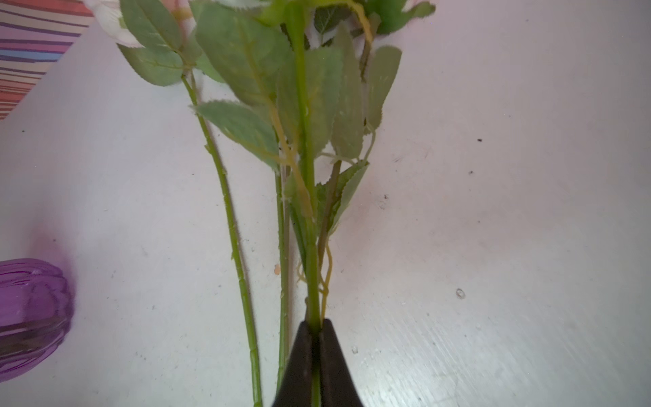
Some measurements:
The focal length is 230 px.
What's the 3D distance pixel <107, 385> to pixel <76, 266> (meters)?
Around 0.122 m.
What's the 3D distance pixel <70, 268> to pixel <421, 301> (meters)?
Around 0.357 m.
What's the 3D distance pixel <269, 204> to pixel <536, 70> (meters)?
Around 0.200 m.
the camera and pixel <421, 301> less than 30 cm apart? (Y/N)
Y
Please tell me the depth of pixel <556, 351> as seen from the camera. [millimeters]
That's 126 mm.
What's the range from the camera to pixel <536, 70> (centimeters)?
Roughly 14.4 cm from the viewpoint.
